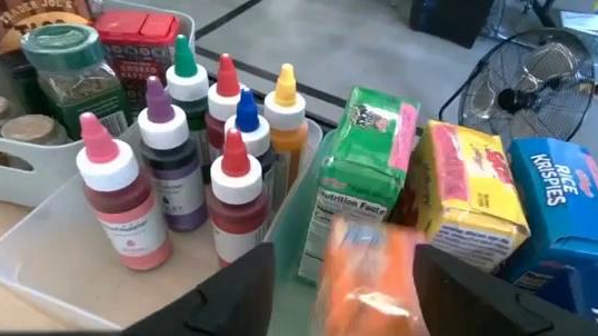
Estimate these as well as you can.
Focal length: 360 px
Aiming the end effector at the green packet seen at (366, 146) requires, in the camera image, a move up.
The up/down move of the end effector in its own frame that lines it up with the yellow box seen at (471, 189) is 2 mm up.
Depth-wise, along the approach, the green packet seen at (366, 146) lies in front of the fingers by 78 mm.
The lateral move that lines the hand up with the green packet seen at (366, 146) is 15 mm right.
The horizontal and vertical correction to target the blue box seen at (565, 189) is 108 mm right and 0 mm up.
